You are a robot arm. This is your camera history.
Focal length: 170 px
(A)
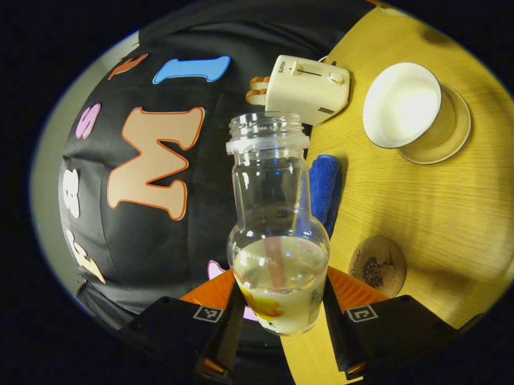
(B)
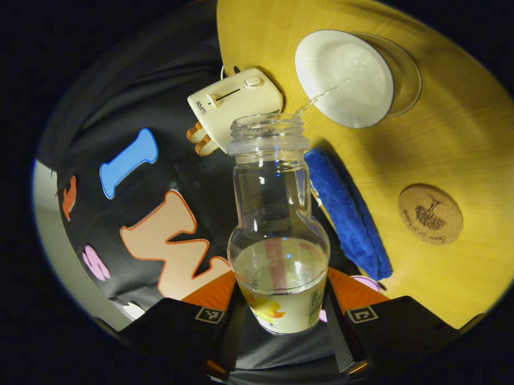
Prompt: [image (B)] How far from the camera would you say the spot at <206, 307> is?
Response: 7.5 cm.

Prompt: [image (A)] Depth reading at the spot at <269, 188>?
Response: 7.6 cm.

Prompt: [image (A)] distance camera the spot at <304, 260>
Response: 7.8 cm.

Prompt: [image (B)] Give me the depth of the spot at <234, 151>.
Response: 7.9 cm.

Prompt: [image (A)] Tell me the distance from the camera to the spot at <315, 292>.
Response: 8.4 cm.

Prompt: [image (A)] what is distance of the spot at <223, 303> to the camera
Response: 7.9 cm.

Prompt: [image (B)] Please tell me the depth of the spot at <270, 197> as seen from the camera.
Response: 8.0 cm.

